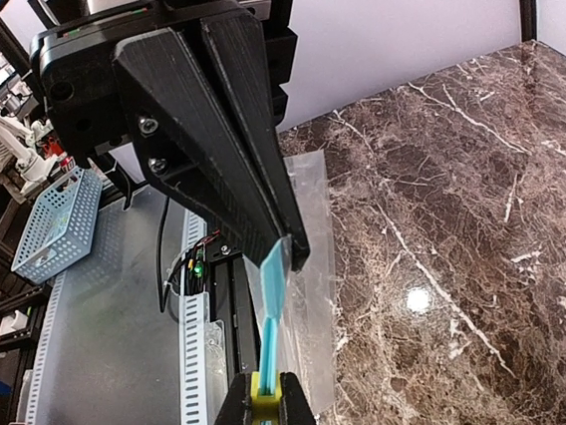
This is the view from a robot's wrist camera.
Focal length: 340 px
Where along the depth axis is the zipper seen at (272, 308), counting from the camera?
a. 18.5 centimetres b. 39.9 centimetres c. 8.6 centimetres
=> c
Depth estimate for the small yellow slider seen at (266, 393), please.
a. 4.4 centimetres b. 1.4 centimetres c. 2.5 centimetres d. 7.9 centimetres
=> d
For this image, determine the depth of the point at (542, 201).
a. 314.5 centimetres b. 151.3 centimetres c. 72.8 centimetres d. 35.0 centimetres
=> d
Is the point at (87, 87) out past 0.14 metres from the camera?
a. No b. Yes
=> a
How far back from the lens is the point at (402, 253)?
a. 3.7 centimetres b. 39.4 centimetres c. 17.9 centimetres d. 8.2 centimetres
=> b
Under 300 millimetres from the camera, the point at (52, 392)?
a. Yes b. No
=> b
